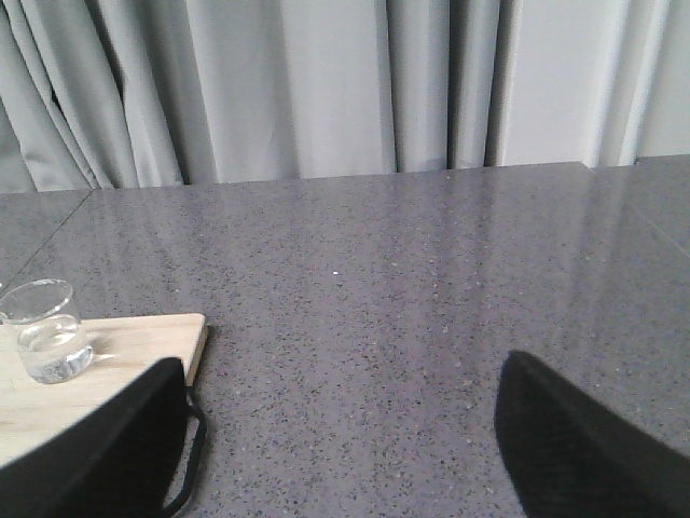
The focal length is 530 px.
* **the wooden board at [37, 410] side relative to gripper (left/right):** left
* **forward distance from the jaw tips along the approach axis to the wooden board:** 209 millimeters
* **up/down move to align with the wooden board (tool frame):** down by 163 millimeters
